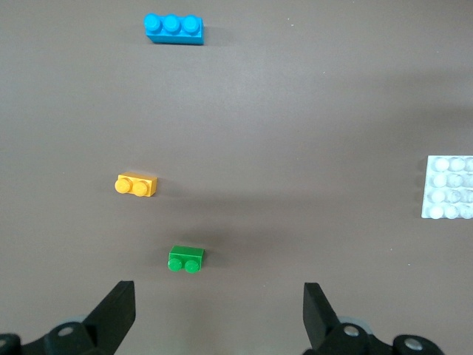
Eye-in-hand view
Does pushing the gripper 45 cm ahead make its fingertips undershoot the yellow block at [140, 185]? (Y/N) N.
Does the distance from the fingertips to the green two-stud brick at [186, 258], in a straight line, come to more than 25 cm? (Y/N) Y.
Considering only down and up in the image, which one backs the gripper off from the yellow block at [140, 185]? down
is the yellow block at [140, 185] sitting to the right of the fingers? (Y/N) N.
